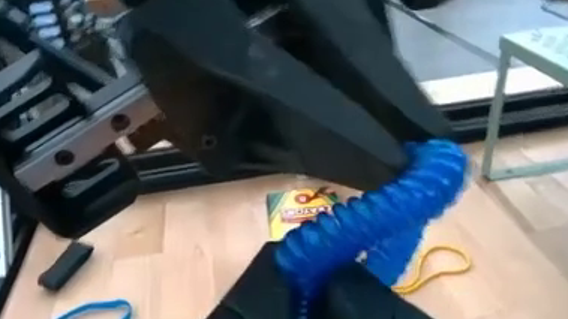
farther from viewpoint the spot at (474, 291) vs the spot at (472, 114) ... the spot at (472, 114)
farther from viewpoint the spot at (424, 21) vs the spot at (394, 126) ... the spot at (424, 21)
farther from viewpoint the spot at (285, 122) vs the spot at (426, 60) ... the spot at (426, 60)
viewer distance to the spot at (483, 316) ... 37.0 cm
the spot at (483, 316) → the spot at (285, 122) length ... 32.2 cm
